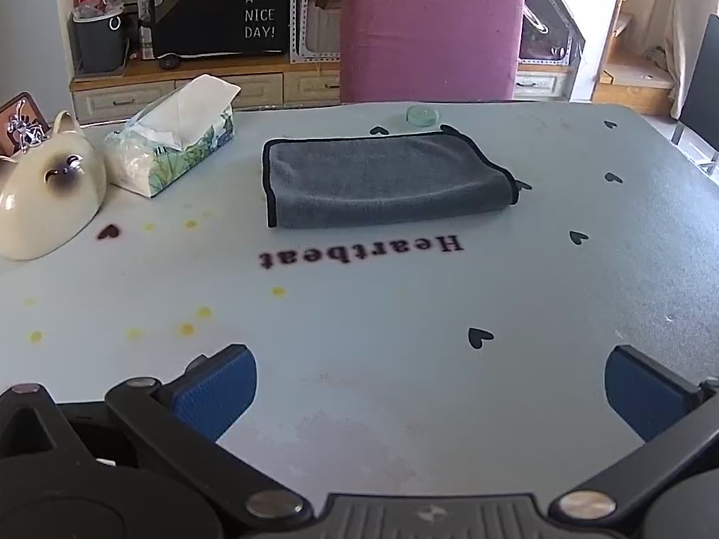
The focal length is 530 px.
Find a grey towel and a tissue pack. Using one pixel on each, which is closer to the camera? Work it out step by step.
Grey towel: at (398, 178), depth ≈ 66.3 cm
Tissue pack: at (174, 133), depth ≈ 59.5 cm
Comparison: 59.5 < 66.3
Closer to the camera: tissue pack
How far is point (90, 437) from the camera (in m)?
0.083
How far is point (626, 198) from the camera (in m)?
0.714
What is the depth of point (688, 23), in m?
2.671
